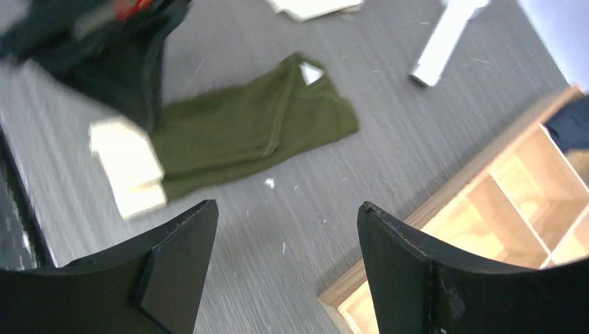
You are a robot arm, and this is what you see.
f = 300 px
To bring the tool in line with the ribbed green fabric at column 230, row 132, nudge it left.
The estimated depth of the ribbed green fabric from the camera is 289 millimetres.
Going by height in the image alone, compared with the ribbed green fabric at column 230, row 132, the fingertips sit lower.
